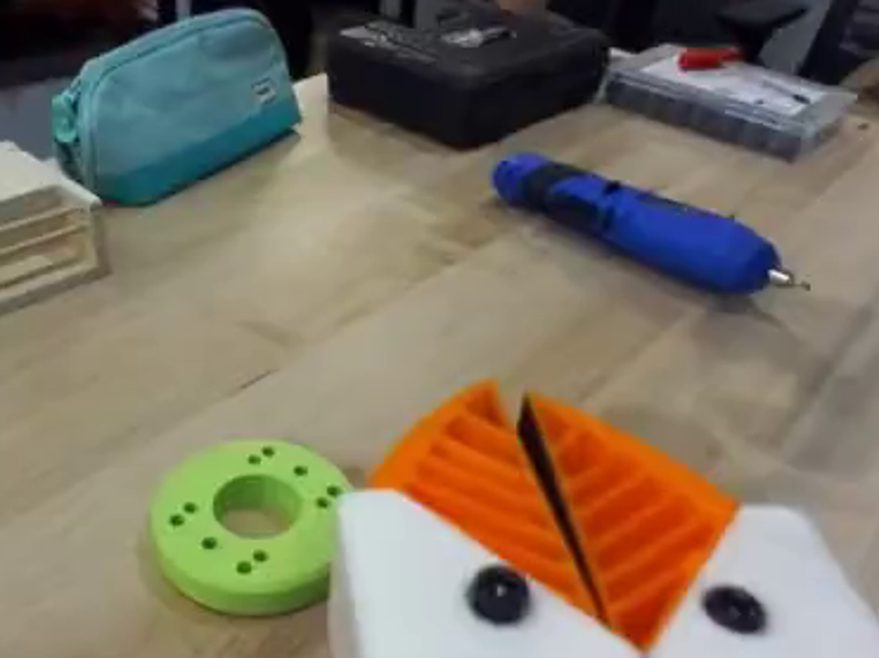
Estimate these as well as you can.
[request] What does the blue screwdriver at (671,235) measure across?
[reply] About 1.7 inches.
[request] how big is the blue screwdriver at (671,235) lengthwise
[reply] About 8.6 inches.
